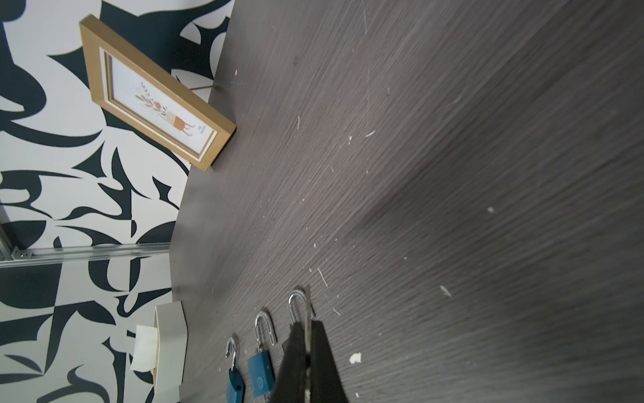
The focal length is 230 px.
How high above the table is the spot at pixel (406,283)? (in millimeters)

Its height is 0 mm.

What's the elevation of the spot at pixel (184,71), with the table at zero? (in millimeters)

It's 44 mm up.

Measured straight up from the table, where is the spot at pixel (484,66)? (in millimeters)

Its height is 0 mm.

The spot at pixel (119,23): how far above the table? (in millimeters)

It's 148 mm up.

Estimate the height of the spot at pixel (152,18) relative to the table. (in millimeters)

It's 104 mm up.

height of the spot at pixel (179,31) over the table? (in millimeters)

Its height is 62 mm.

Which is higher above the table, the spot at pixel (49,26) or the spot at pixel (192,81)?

The spot at pixel (49,26) is higher.

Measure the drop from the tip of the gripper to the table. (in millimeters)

I'd estimate 68 mm.

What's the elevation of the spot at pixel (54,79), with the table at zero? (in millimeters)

It's 240 mm up.

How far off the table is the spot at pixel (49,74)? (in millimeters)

It's 246 mm up.

